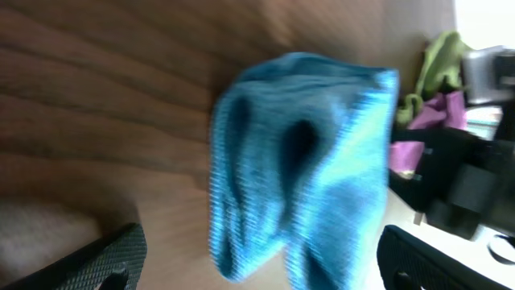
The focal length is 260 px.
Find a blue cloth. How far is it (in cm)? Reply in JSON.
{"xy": [302, 117], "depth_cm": 10.3}
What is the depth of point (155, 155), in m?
0.10
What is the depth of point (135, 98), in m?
0.09
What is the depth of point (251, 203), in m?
0.11
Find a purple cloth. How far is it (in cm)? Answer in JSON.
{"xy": [442, 113], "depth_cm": 39.4}
